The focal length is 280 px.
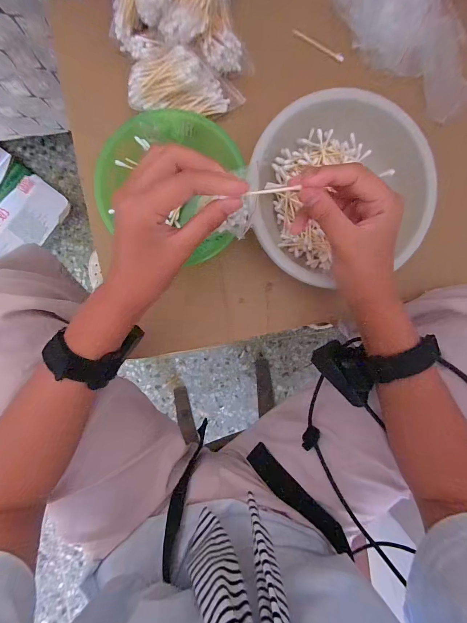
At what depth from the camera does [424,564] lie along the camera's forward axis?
0.23 meters

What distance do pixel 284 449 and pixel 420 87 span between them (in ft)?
1.65

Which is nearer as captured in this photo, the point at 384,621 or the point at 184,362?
the point at 384,621

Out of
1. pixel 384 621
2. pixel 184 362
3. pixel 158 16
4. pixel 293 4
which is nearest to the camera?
pixel 384 621

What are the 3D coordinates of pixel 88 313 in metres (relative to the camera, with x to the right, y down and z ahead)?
(-0.123, 0.002, 0.238)

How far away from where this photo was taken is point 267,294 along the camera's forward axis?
0.36 metres

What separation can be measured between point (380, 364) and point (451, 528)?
5.31 inches

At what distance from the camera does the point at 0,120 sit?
0.61 m

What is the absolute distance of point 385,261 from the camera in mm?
236

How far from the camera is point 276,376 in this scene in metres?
0.82

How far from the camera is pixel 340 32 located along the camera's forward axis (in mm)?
339

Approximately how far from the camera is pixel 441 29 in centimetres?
33.9

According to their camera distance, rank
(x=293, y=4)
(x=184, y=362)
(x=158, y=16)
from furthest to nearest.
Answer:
(x=184, y=362)
(x=293, y=4)
(x=158, y=16)

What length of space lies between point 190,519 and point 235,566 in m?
0.09

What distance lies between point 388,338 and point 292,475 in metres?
0.24

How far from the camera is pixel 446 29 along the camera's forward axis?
0.34 meters

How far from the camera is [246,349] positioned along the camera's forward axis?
80.6 cm

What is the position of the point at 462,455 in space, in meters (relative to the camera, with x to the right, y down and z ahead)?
(0.213, 0.134, 0.261)

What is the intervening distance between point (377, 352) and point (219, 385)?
59.0 centimetres

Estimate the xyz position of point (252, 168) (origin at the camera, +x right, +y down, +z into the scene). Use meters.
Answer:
(0.020, -0.143, 0.282)

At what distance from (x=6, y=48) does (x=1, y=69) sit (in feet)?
0.18

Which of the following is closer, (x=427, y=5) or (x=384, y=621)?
(x=384, y=621)

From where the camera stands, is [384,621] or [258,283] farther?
[258,283]
